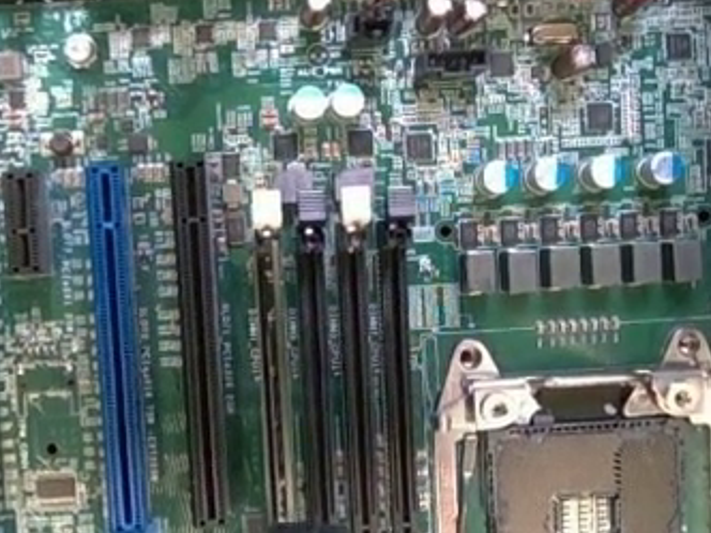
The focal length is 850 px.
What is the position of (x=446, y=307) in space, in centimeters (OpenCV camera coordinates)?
(2.3, 1.1, 21.9)

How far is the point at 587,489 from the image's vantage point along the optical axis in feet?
0.730

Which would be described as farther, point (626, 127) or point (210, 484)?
point (626, 127)

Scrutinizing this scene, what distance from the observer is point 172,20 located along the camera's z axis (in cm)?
21.0

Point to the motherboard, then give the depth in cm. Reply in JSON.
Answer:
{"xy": [52, 330], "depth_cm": 20.6}

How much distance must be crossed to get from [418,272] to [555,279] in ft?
0.111

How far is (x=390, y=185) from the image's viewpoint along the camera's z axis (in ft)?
0.714

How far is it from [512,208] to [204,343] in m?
0.085

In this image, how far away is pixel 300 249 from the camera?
20.8 cm

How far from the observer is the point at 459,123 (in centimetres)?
22.0

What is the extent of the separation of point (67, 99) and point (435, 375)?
116 mm

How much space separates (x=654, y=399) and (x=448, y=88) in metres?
0.094

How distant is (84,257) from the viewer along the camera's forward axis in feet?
0.679

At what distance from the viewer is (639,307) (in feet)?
0.741

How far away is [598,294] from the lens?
0.737 feet

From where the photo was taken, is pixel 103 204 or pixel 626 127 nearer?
pixel 103 204

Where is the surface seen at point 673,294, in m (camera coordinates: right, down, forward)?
(0.081, 0.007, 0.227)
